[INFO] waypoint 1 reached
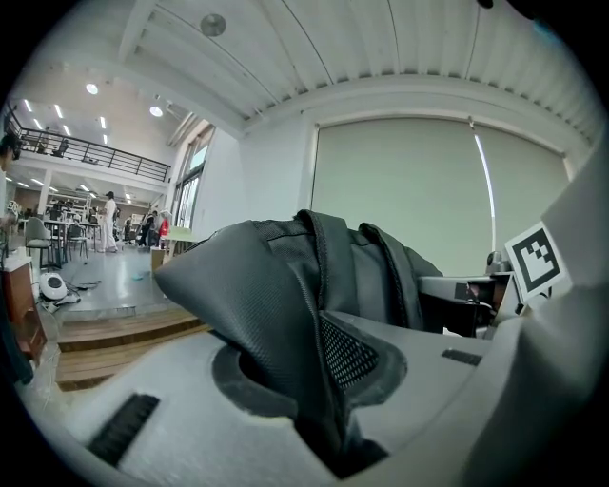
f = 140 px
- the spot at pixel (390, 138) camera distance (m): 1.10
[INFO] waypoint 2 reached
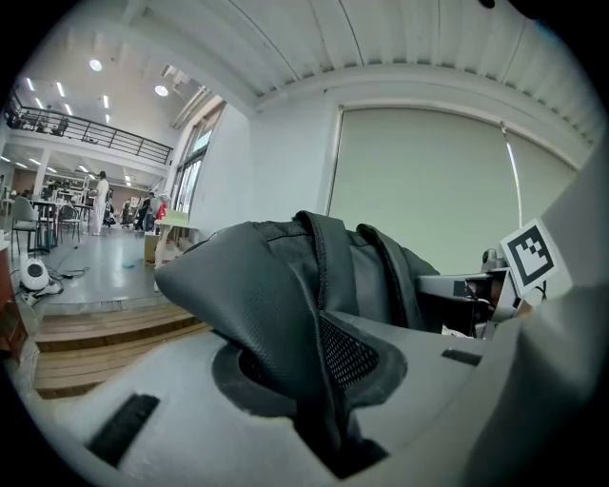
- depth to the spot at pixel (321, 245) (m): 0.13
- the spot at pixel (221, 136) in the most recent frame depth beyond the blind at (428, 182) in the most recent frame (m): 1.01
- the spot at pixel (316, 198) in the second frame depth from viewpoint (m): 1.06
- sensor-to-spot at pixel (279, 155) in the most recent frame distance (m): 1.26
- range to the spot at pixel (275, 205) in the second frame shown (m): 1.24
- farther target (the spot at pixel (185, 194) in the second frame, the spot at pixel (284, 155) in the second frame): spot at pixel (185, 194) in the second frame
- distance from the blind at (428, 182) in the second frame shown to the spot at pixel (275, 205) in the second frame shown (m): 1.29
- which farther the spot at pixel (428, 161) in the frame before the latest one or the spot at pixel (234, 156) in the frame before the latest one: spot at pixel (234, 156) in the frame before the latest one
